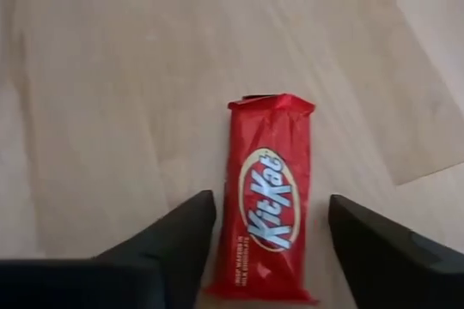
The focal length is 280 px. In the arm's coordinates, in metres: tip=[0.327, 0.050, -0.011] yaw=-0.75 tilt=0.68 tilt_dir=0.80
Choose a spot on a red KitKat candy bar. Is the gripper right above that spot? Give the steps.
Red KitKat candy bar: at (269, 197)
Spot straight below the gripper: (275, 203)
Gap right in the image ≈ -0.004 m
Gap up in the image ≈ -0.001 m
Image right, in the arm's axes = (cos(yaw), sin(yaw)) = (cos(-0.75), sin(-0.75)) = (0.732, -0.682)
Image up, in the arm's axes = (-sin(yaw), cos(yaw)) = (0.682, 0.732)
Move = gap right × image right + gap up × image up = -0.004 × (0.732, -0.682) + (-0.001) × (0.682, 0.732) = (-0.004, 0.002) m
New position = tip + move = (0.327, 0.050) + (-0.004, 0.002) = (0.323, 0.052) m
Distance to move = √((-0.004)² + 0.002²) = 0.004 m
Lined up (within 0.02 m)? 0.004 < 0.02, so yes
